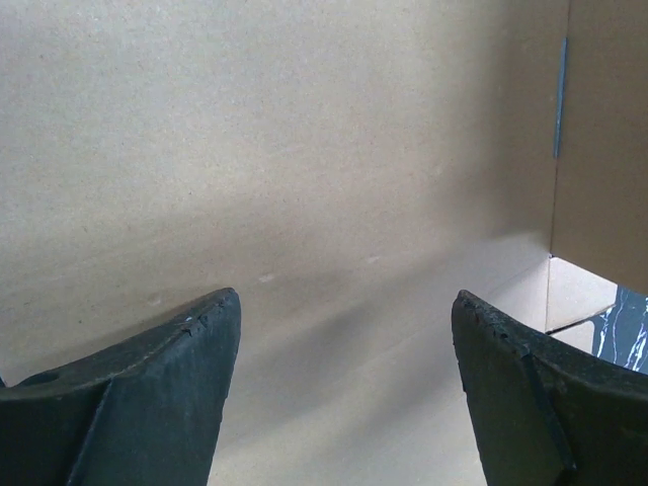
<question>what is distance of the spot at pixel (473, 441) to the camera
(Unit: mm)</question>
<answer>Approximately 269 millimetres.</answer>
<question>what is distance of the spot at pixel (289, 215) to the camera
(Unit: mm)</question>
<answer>Approximately 154 millimetres.</answer>
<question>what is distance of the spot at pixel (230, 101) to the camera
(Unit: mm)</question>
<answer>Approximately 133 millimetres.</answer>
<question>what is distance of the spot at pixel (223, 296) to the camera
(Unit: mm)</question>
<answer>Approximately 141 millimetres.</answer>
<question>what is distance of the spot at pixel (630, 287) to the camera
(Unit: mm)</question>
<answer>Approximately 207 millimetres.</answer>
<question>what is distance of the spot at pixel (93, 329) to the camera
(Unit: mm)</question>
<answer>Approximately 131 millimetres.</answer>
